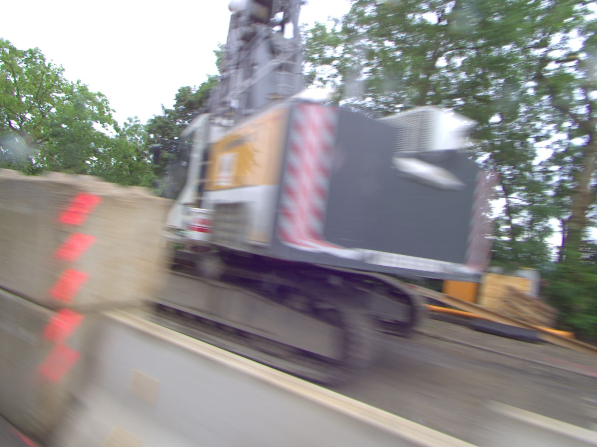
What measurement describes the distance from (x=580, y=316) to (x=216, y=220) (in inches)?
360

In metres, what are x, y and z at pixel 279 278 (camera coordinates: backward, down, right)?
(-4.54, 0.66, -0.24)

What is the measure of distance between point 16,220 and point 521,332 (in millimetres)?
8781

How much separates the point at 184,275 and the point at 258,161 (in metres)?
2.18

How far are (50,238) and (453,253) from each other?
3.80 meters

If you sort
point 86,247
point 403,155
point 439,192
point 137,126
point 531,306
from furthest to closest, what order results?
point 137,126 → point 531,306 → point 439,192 → point 403,155 → point 86,247

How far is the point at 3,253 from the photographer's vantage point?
104 inches

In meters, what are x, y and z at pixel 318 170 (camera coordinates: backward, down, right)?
(-3.31, -0.46, 0.18)

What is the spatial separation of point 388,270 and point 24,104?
3599 cm

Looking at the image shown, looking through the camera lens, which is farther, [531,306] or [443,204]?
[531,306]

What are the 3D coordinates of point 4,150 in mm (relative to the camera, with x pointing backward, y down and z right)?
(-29022, -5579, -23448)

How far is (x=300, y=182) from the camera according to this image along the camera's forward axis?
10.7 ft

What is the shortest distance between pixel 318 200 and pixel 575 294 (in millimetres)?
8862

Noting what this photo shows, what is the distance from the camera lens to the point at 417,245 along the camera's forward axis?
383 cm

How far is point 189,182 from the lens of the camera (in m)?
6.50

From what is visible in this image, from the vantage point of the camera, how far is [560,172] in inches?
647

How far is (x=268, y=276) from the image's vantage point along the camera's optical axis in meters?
4.64

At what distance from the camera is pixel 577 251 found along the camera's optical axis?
9567mm

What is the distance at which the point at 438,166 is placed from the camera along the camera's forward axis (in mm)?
4442

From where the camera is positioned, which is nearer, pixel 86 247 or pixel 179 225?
pixel 86 247

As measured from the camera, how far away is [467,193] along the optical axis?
4.21m

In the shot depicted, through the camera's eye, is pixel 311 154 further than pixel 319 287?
No

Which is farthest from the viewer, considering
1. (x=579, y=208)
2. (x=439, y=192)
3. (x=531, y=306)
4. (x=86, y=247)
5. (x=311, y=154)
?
(x=579, y=208)
